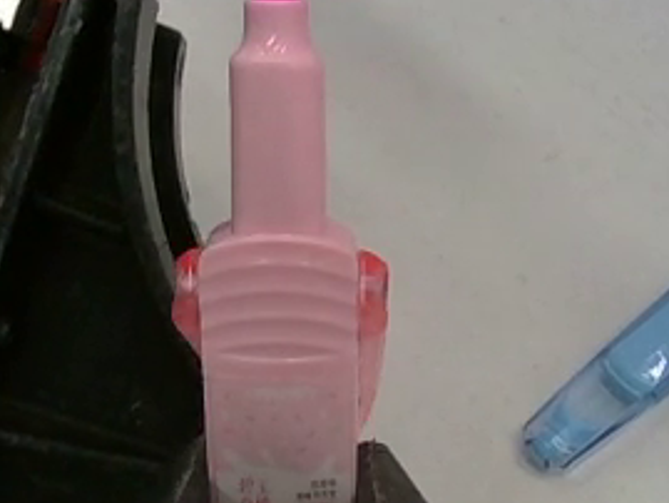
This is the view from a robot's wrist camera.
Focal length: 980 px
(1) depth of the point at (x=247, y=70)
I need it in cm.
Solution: About 11.5 centimeters
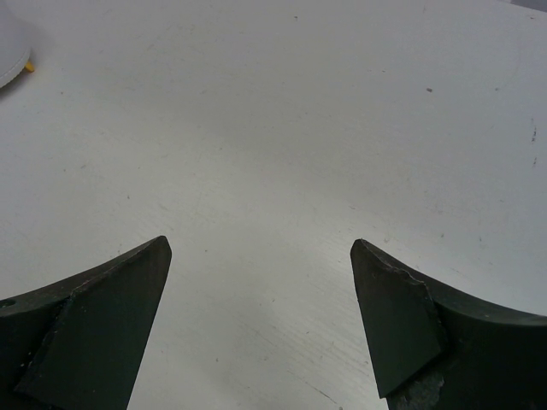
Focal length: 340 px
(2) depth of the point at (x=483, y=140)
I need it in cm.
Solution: About 32.9 centimeters
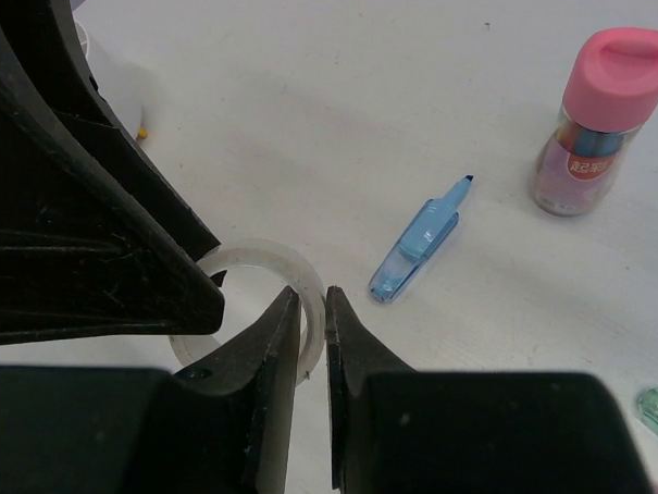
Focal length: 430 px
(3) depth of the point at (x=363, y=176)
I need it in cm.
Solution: About 34.9 centimeters
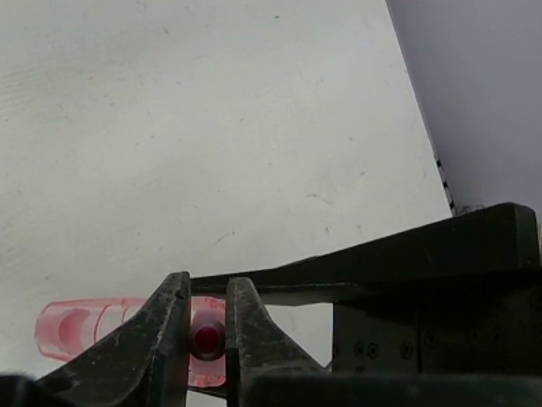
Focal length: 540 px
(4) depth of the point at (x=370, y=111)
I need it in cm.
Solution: About 57.7 centimeters
